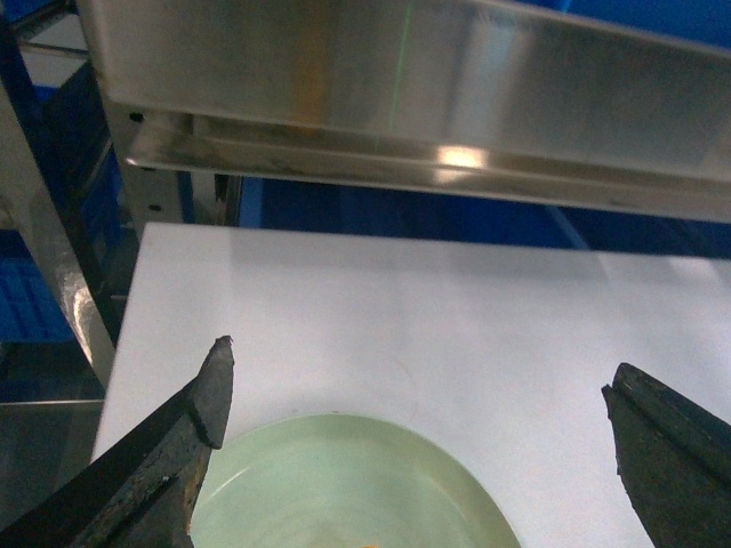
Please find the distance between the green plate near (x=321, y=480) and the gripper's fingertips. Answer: 151 millimetres
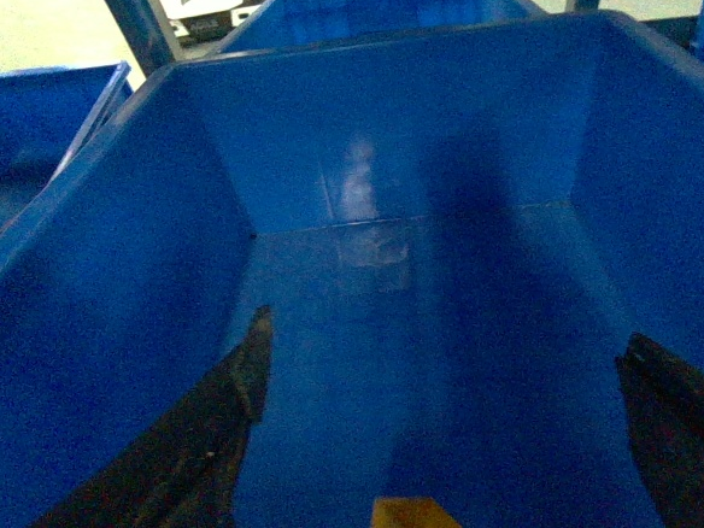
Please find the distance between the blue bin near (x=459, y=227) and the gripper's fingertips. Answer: 351 millimetres
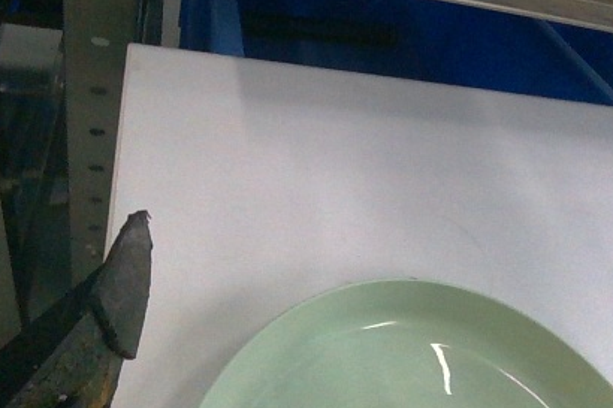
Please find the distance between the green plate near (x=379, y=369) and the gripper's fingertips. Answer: 141 millimetres
